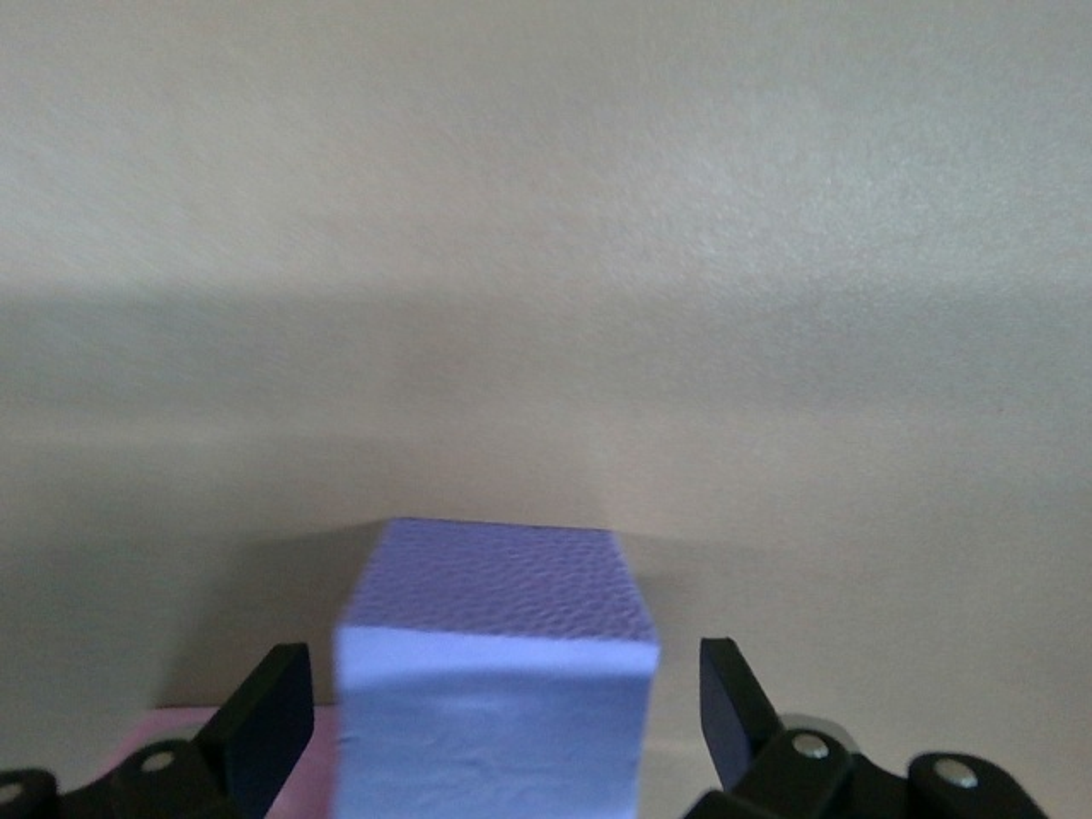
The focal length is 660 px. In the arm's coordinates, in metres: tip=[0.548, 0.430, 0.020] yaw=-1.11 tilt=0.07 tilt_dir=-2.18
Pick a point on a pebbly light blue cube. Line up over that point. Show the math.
Pebbly light blue cube: at (499, 649)
Going straight down, the gripper lands at: (506, 652)
Offset right in the picture ≈ 0.000 m
Offset up in the picture ≈ 0.022 m
Picture right, in the arm's axes = (cos(yaw), sin(yaw)) = (cos(-1.11), sin(-1.11)) = (0.445, -0.896)
Picture up, in the arm's axes = (-sin(yaw), cos(yaw)) = (0.896, 0.445)
Move = offset right × picture right + offset up × picture up = 0.000 × (0.445, -0.896) + 0.022 × (0.896, 0.445) = (0.020, 0.010) m
New position = tip + move = (0.548, 0.430) + (0.020, 0.010) = (0.568, 0.440) m
Length of the move = √(0.020² + 0.010²) = 0.022 m
Lined up before moving (within 0.02 m)? 0.022 ≥ 0.02, so no
